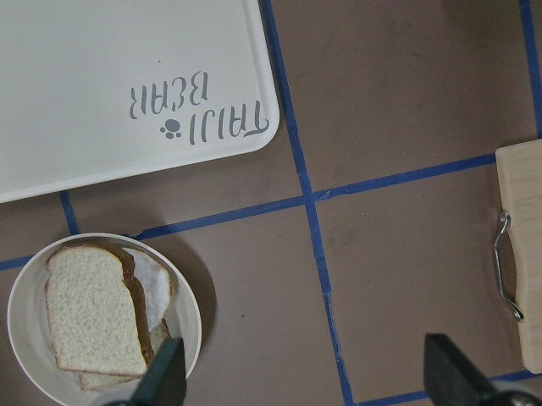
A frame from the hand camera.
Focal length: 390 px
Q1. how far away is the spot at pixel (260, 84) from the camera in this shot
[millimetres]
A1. 383 mm

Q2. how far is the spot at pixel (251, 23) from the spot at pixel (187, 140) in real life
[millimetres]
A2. 128 mm

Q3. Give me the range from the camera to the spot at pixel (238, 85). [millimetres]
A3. 384 mm

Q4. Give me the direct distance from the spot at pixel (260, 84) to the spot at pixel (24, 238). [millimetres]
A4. 296 mm

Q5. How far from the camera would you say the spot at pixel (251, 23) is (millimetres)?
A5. 374 mm

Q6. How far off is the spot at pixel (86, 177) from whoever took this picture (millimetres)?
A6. 400 mm

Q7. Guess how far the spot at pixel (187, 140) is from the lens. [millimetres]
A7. 393 mm

